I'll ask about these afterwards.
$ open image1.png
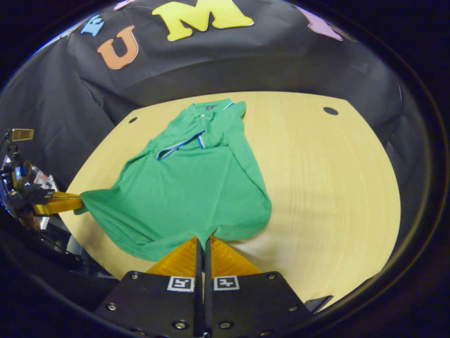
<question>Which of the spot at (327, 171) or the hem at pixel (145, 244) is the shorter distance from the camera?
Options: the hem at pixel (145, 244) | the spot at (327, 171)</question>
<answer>the hem at pixel (145, 244)</answer>
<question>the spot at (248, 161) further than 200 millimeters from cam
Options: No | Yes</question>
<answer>Yes</answer>
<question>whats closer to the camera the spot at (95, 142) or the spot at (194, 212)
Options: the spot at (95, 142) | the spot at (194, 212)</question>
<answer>the spot at (194, 212)</answer>
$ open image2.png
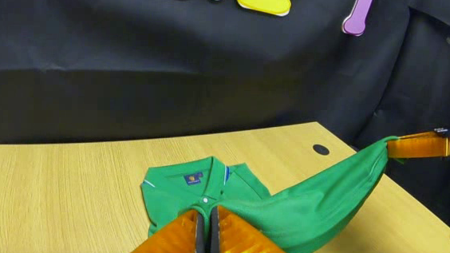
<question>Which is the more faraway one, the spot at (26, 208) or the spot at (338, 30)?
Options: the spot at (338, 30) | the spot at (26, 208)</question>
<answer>the spot at (338, 30)</answer>
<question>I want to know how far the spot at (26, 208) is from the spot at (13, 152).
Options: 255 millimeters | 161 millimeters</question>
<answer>161 millimeters</answer>
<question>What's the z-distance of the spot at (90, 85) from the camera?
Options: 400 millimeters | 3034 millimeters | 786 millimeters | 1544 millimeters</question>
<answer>400 millimeters</answer>
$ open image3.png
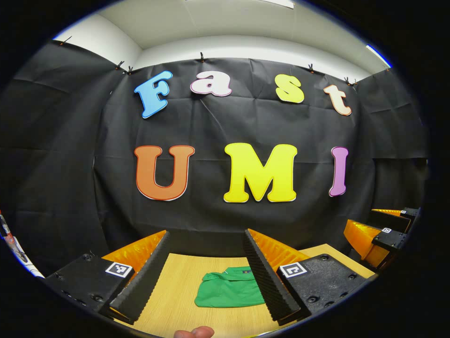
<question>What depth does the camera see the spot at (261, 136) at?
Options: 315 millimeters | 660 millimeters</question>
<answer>660 millimeters</answer>
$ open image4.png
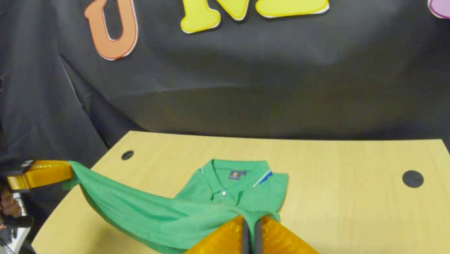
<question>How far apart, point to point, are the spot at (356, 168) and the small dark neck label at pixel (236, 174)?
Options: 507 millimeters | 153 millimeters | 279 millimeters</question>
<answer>279 millimeters</answer>
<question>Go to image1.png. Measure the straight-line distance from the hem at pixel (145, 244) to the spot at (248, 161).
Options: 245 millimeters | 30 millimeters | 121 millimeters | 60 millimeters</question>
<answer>245 millimeters</answer>
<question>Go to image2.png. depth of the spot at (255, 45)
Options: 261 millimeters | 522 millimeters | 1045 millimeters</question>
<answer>522 millimeters</answer>
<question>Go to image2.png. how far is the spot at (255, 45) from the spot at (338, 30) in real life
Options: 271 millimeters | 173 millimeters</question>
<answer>271 millimeters</answer>
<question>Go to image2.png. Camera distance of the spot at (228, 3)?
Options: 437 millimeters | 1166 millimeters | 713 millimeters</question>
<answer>437 millimeters</answer>
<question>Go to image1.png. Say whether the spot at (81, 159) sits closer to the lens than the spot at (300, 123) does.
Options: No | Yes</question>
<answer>No</answer>
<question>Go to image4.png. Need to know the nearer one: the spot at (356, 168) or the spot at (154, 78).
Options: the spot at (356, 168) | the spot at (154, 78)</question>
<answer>the spot at (356, 168)</answer>
